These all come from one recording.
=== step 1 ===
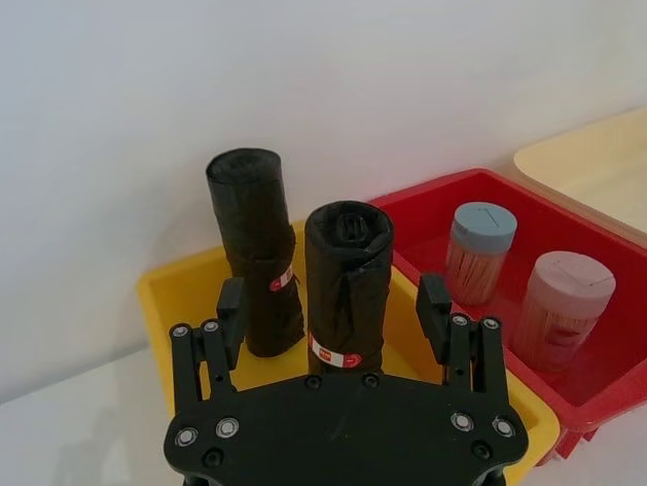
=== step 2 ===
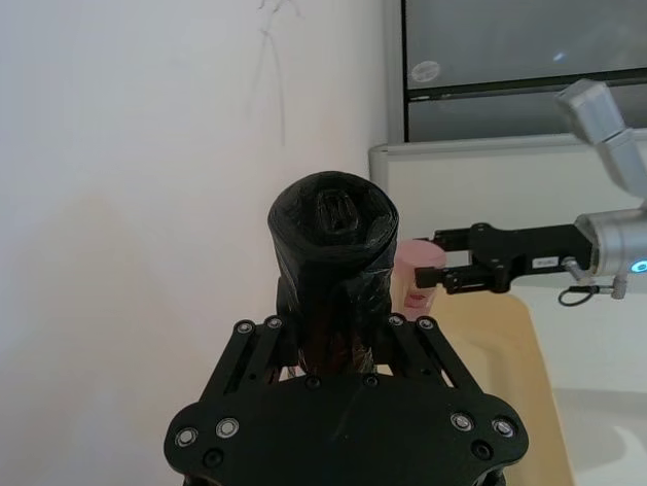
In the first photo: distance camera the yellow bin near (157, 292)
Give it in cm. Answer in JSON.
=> {"estimate_cm": 31.5}
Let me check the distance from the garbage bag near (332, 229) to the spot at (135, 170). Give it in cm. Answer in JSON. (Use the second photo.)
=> {"estimate_cm": 14.2}
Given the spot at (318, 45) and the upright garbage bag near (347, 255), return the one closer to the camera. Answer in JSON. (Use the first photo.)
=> {"estimate": "upright garbage bag near (347, 255)"}
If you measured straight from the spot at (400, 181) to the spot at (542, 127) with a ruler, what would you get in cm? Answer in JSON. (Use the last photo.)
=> {"estimate_cm": 63.8}
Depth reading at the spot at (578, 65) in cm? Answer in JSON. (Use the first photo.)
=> {"estimate_cm": 46.3}
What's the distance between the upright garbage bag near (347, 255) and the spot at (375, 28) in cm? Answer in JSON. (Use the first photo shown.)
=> {"estimate_cm": 21.6}
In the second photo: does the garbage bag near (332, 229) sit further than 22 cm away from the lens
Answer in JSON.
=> {"estimate": false}
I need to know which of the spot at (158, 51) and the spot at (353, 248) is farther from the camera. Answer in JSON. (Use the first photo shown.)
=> {"estimate": "spot at (158, 51)"}
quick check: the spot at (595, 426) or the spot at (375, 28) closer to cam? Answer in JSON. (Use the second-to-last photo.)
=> {"estimate": "spot at (595, 426)"}
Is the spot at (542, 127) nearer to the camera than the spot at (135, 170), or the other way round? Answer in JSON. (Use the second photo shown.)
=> {"estimate": "spot at (135, 170)"}
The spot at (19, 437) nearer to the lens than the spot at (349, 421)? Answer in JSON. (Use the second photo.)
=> {"estimate": false}
